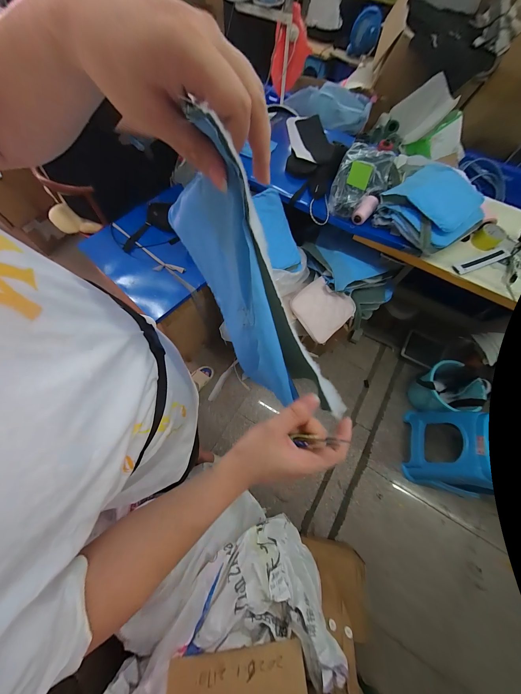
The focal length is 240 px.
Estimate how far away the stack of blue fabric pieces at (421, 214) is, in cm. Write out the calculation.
Edge pixels: (376, 224), (459, 170)
Physical span ~ 36.6 cm
Apparent span = sqrt((459 - 376)**2 + (224 - 170)**2) = 99 px
Distance from the camera = focal length * physical span / apparent span = 240 * 36.6 / 99 = 88.7 cm
